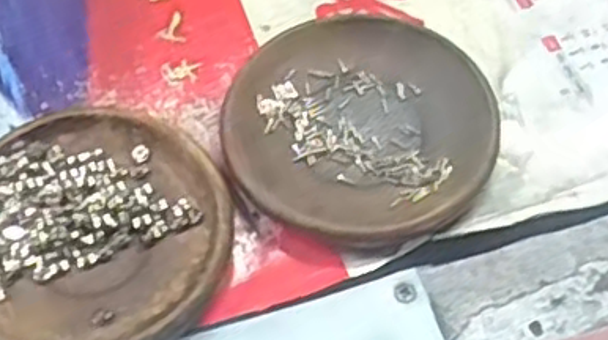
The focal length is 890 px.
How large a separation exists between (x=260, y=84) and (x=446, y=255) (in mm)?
110

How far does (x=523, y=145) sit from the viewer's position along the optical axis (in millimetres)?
381

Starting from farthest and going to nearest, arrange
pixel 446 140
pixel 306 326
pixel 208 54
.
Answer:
pixel 208 54, pixel 446 140, pixel 306 326

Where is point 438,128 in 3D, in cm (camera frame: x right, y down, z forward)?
(5.8, -1.8, 38.0)

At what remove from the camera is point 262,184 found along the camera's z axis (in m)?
0.362

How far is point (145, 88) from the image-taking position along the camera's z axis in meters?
0.405

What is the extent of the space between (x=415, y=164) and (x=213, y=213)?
87mm

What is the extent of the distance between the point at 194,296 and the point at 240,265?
0.030m

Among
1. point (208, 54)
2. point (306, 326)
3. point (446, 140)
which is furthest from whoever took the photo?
point (208, 54)

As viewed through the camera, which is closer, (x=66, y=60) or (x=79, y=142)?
(x=79, y=142)

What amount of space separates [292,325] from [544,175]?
12.3 centimetres

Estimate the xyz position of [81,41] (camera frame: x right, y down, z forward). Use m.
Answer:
(-0.106, -0.061, 0.419)

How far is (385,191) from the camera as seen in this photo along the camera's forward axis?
365mm

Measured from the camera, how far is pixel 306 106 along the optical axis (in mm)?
391

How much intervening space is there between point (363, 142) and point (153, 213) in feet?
0.308

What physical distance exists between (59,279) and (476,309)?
6.43 inches

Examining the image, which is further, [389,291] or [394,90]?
[394,90]

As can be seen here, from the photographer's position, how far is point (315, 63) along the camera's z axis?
40.0 cm

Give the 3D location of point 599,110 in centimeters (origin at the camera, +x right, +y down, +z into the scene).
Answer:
(13.1, -2.6, 39.3)

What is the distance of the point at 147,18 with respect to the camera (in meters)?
0.427

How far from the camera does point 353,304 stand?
0.344m

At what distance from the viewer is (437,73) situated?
0.394 m

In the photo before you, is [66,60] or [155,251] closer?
[155,251]
